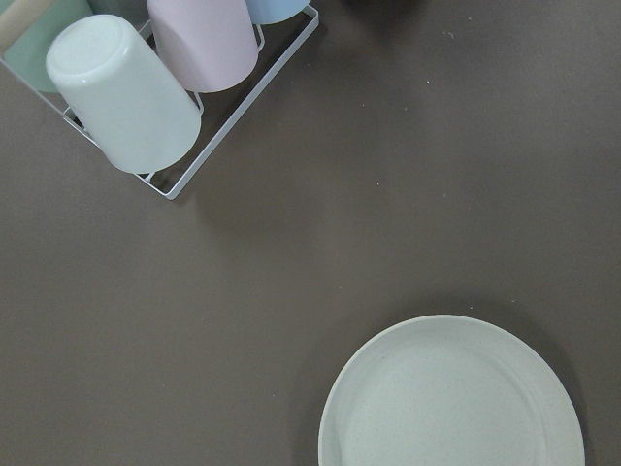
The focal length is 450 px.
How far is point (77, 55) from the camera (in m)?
0.263
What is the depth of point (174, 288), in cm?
39.6
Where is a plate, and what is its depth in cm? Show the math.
Position in the image: (452, 398)
Edge pixels: (331, 390), (566, 390)
Size in pixels = 566 - 331 = 235 px
True size ~ 18.4 cm
Depth = focal length * true size / size in pixels = 450 * 18.4 / 235 = 35.2 cm
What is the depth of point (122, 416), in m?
0.376
